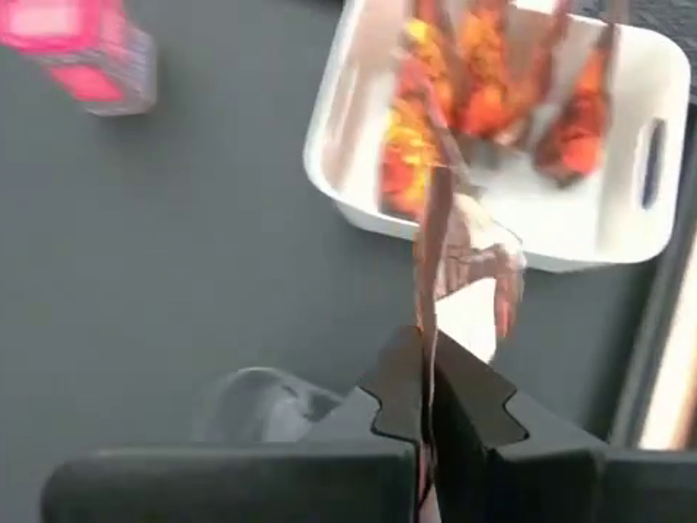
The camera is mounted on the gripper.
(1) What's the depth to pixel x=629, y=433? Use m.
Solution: 0.281 m
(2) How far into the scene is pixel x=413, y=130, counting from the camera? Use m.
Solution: 0.249 m
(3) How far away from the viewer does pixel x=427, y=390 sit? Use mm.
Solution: 82 mm
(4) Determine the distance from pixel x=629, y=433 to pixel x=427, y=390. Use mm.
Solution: 270 mm
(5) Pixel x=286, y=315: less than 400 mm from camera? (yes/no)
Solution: Yes
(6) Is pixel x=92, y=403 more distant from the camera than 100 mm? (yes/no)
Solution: Yes
